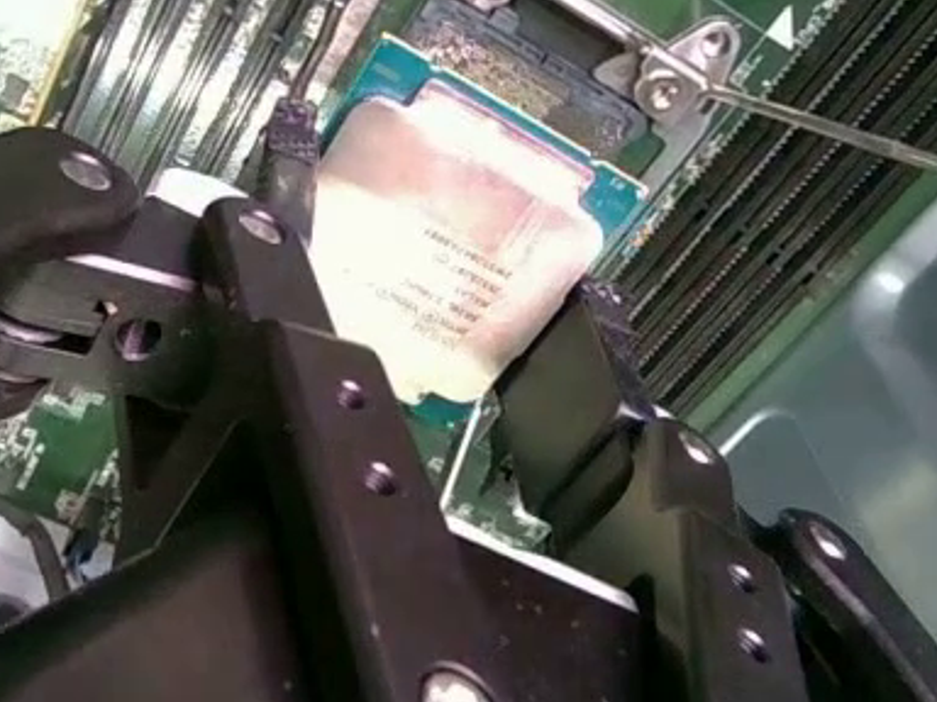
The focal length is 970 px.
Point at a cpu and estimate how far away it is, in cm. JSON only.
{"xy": [484, 281], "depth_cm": 14.5}
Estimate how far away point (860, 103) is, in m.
0.19
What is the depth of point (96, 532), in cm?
26.0
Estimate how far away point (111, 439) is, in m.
0.25
